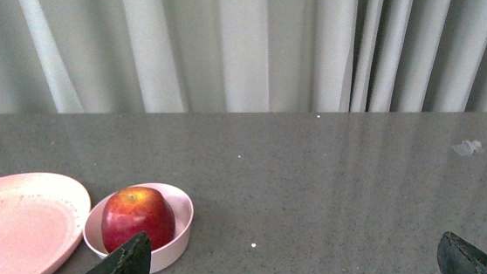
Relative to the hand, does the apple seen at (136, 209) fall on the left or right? left
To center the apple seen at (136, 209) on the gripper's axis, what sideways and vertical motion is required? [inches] left by 5.6 in, then down by 6.0 in
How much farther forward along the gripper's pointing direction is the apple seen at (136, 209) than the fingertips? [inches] approx. 8.3 in
